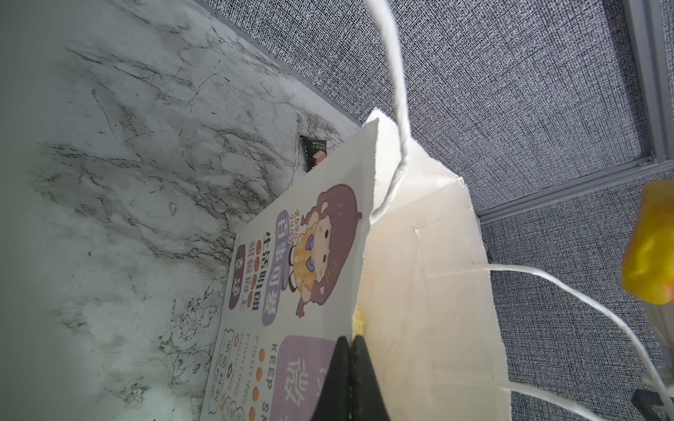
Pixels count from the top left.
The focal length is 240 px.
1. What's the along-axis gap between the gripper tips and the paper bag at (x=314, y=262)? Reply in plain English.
Around 31 millimetres forward.
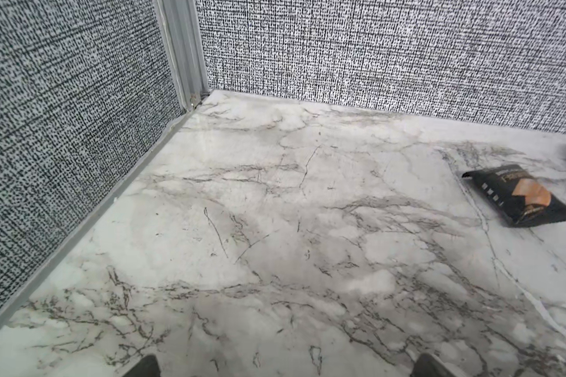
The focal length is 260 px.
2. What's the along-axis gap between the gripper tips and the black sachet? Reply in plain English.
Around 148 millimetres forward.
